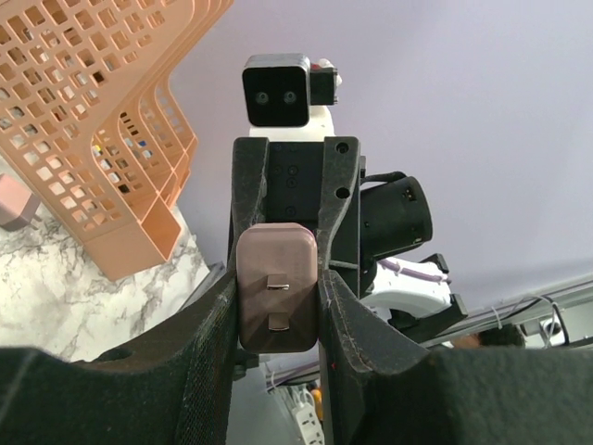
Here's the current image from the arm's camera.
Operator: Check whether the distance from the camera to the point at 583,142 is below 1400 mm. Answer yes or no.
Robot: yes
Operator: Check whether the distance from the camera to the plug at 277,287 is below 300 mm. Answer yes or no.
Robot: yes
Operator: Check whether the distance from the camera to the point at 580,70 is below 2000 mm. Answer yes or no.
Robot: yes
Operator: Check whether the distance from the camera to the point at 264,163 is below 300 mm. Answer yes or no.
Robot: yes
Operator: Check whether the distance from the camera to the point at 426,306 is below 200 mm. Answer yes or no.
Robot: no
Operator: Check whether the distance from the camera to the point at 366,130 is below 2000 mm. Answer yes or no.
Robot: yes
